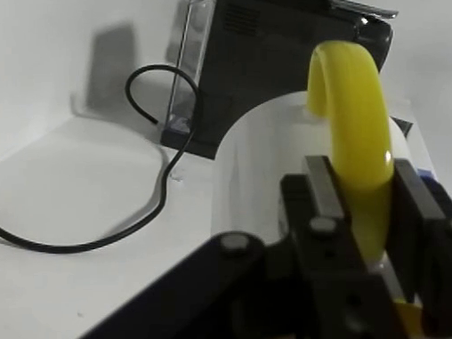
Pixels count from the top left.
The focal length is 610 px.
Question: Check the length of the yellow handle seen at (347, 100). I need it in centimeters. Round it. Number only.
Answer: 6

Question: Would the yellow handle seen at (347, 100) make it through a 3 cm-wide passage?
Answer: Yes.

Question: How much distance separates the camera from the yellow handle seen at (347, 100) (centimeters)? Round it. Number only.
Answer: 16

